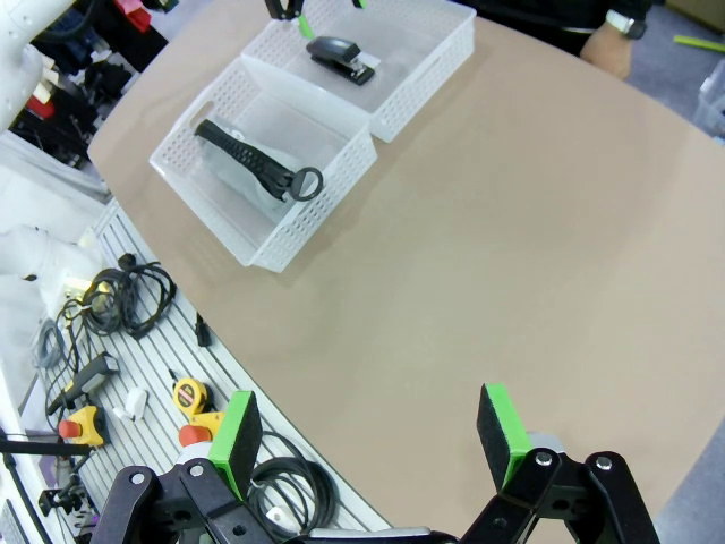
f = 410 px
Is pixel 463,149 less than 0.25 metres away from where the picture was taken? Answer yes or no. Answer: No.
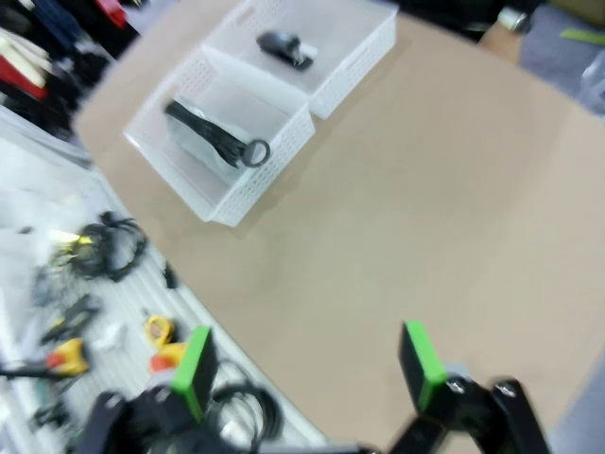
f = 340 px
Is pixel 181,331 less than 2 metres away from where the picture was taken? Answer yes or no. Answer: Yes.
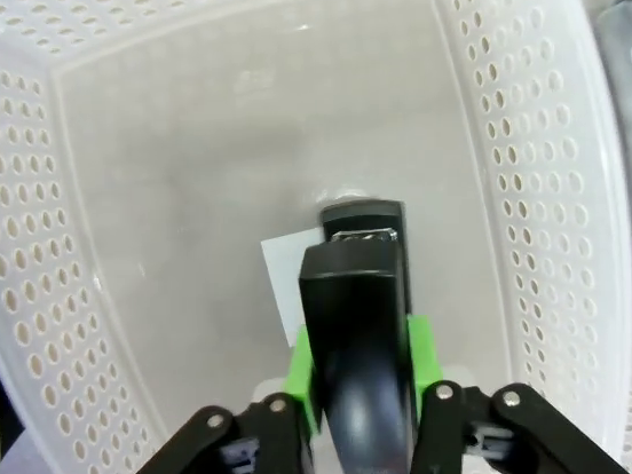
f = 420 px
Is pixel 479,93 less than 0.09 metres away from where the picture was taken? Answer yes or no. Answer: No.
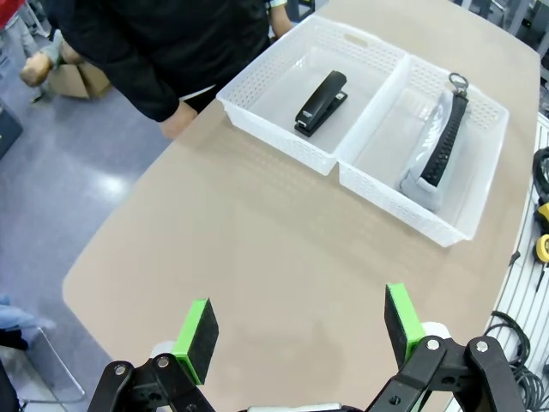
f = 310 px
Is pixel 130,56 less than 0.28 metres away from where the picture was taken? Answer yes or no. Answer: No.
